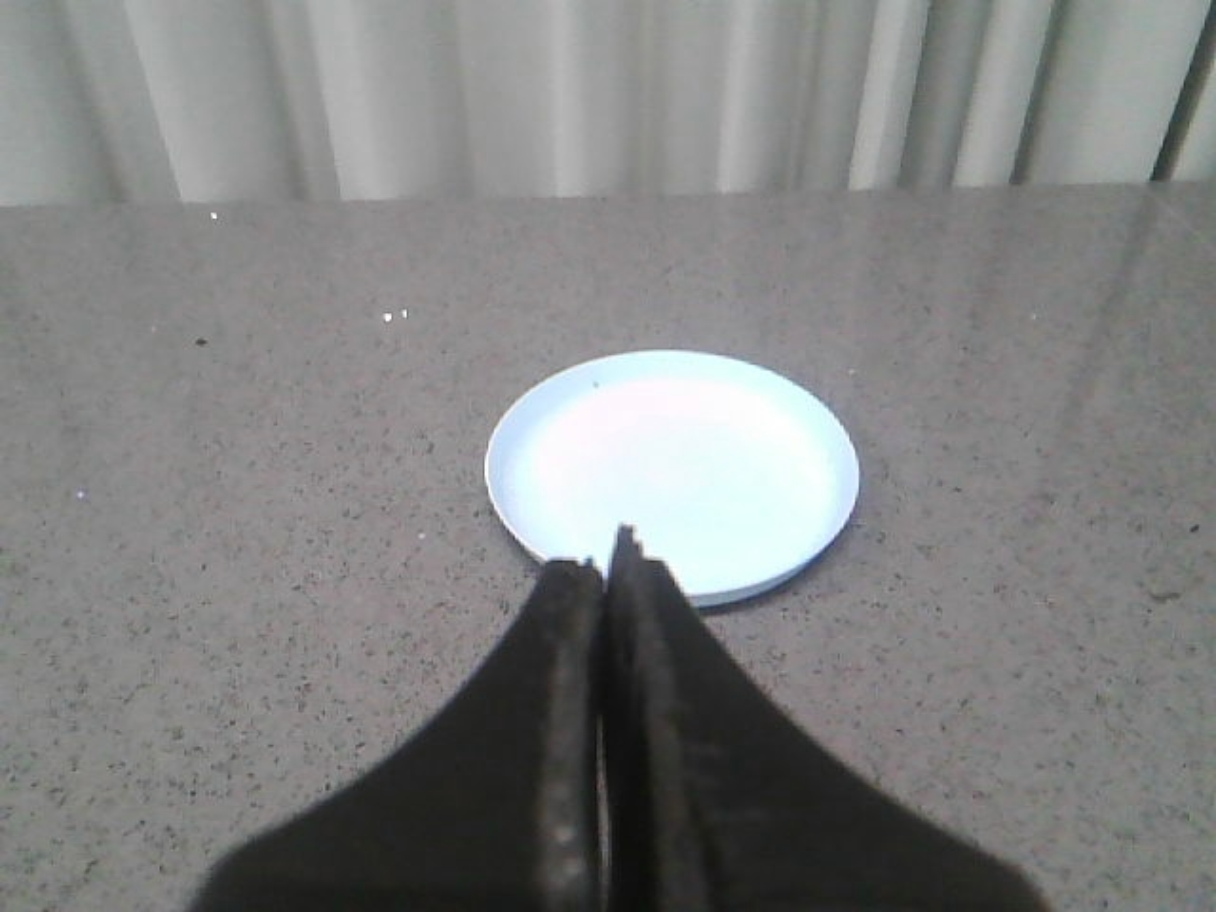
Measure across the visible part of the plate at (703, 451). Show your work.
Real size ≈ 18.3 cm
Edge pixels: (499, 420), (846, 519)
Size in pixels = √((846 - 499)² + (519 - 420)²) = 361 px
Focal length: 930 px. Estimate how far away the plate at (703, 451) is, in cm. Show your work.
Depth = focal length · real size / size in pixels = 930 · 18.3 / 361 = 47.1 cm
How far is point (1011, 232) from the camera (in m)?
0.686
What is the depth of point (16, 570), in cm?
43.9
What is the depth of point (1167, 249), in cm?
66.1
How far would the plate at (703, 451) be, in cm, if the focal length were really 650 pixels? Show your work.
Depth = focal length · real size / size in pixels = 650 · 18.3 / 361 = 33.0 cm
